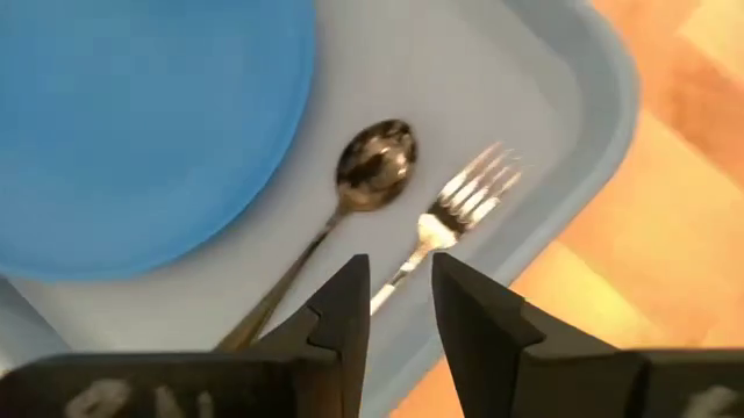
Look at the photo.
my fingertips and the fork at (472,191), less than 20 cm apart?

yes

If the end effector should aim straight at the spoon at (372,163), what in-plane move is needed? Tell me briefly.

1.0 cm left and 0.6 cm up, then it's aligned.

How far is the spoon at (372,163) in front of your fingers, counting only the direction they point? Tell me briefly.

Looks like 11.2 cm.

